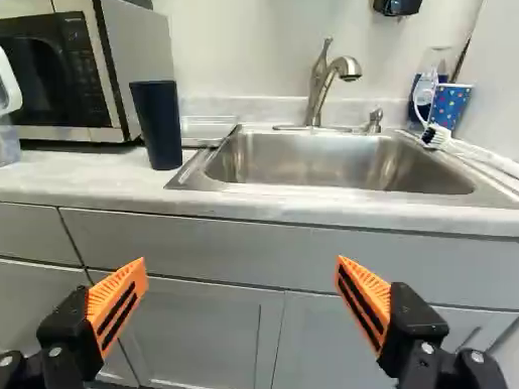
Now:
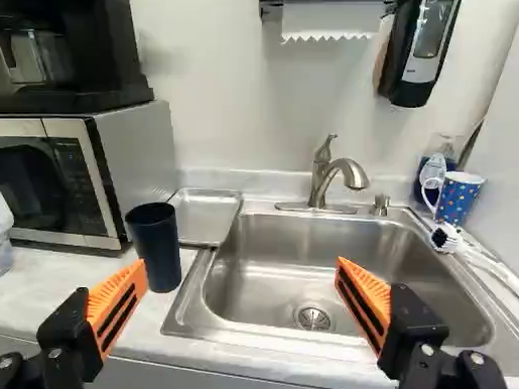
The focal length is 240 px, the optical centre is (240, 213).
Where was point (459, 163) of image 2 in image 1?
[451, 80]
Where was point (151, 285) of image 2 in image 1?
[153, 164]
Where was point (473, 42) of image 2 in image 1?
out of view
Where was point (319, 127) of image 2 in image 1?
[315, 43]
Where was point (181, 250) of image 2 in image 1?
[182, 146]
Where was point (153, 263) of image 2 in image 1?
[156, 134]
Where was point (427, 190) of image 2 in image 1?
[420, 107]
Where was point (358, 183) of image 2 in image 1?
[351, 71]
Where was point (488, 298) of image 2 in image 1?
[472, 171]
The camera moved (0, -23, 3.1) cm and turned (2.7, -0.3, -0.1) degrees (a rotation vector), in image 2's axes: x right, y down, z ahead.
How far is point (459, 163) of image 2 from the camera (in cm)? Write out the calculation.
Match in image 1: (451, 80)
Lens distortion: too large to triangulate
Estimated depth ≈ 70.9 cm
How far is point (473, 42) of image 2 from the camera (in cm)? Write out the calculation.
Match in image 1: out of view, so can't triangulate
Estimated depth ≈ 59.4 cm
